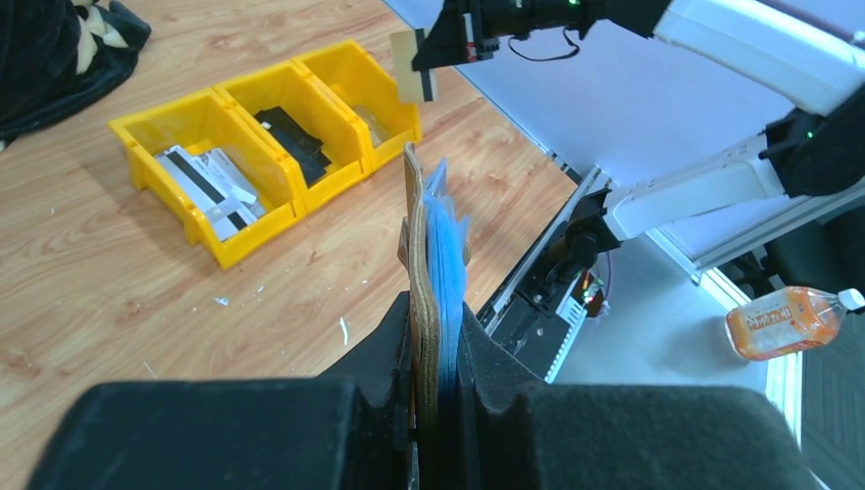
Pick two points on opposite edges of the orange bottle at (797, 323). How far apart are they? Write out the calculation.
True size ≈ 10.6 cm
Opposite edges: (788, 287), (804, 349)
Apparent size = √((804 - 788)² + (349 - 287)²) = 64 px
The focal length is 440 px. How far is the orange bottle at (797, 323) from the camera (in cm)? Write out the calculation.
Depth = focal length · true size / apparent size = 440 · 10.6 / 64 = 72.9 cm
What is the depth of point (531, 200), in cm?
78.2
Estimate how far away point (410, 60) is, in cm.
54.5
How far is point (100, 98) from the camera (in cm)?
52.5
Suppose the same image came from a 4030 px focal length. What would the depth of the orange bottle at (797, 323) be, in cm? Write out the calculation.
Depth = focal length · true size / apparent size = 4030 · 10.6 / 64 = 667.5 cm
